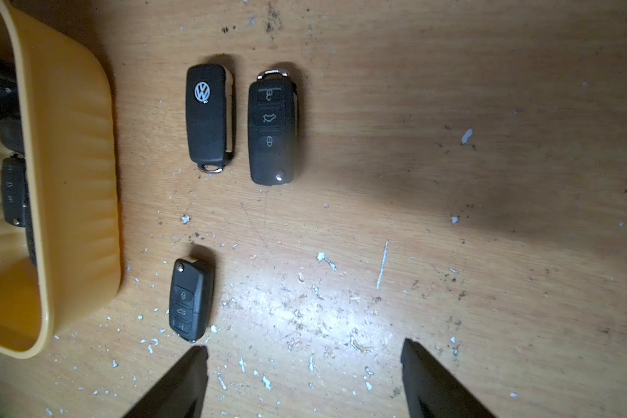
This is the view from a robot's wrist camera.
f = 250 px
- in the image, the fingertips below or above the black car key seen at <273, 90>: Below.
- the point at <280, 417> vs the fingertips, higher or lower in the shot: Lower.
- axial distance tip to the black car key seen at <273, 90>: 10.7 centimeters.
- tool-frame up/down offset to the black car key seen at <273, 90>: 8.6 centimeters up.
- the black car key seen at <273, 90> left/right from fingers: 1.7 centimeters left.
